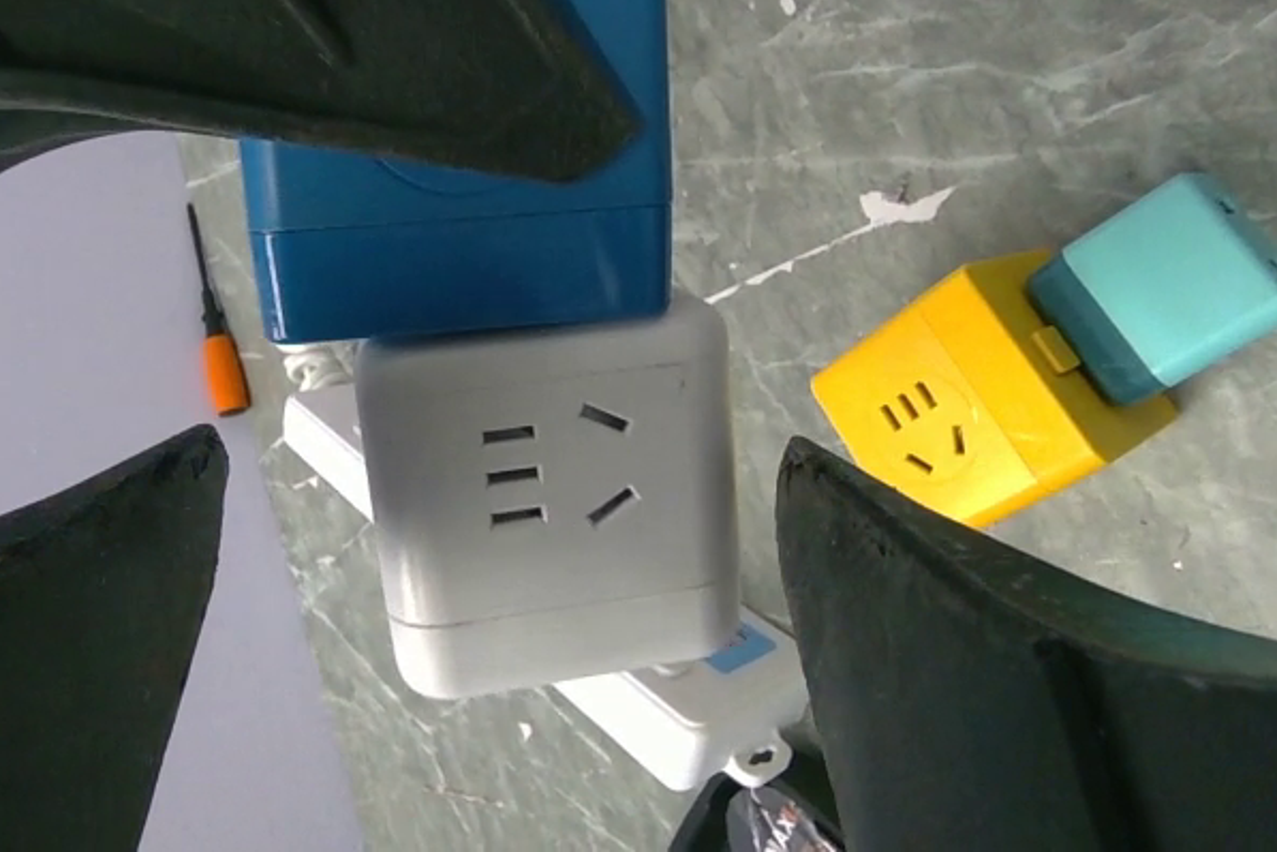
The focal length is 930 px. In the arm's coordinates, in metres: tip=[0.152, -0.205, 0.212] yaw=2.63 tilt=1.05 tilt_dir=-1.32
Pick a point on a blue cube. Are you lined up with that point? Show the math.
Blue cube: at (1173, 285)
Spot straight below the gripper: (500, 452)
Error right in the picture ≈ 0.046 m
Error up in the picture ≈ 0.019 m
Picture right, in the arm's axes = (cos(yaw), sin(yaw)) = (cos(2.63), sin(2.63)) = (-0.872, 0.490)
Picture up, in the arm's axes = (-sin(yaw), cos(yaw)) = (-0.490, -0.872)
Move = error right · picture right + error up · picture up = 0.046 · (-0.872, 0.490) + 0.019 · (-0.490, -0.872) = (-0.049, 0.006) m
Goal = tip + move = (0.152, -0.205) + (-0.049, 0.006) = (0.103, -0.199) m
Distance to move = √((-0.049)² + 0.006²) = 0.049 m
Lined up (within 0.02 m)? 0.049 ≥ 0.02, so no
